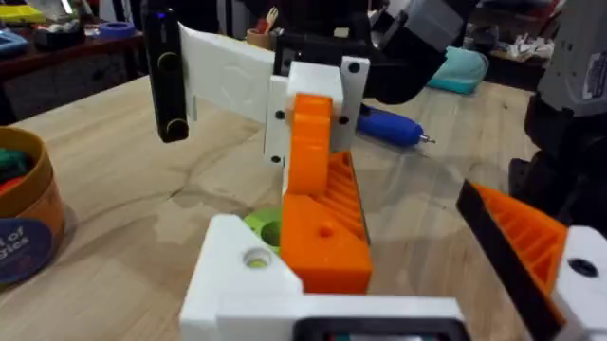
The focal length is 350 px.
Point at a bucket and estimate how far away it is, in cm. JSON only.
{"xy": [23, 236], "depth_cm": 27.5}
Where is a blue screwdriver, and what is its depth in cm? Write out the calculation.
Pixel: (389, 125)
Edges: (391, 144), (401, 115)
Size in pixels = √((401 − 391)² + (144 − 115)²) = 31 px
Actual size ≈ 4.7 cm
Distance = focal length × actual size ÷ size in pixels = 350 × 4.7 ÷ 31 = 53.1 cm
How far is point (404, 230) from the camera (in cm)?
39.2
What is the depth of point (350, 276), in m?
0.086
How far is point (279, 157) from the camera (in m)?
0.219
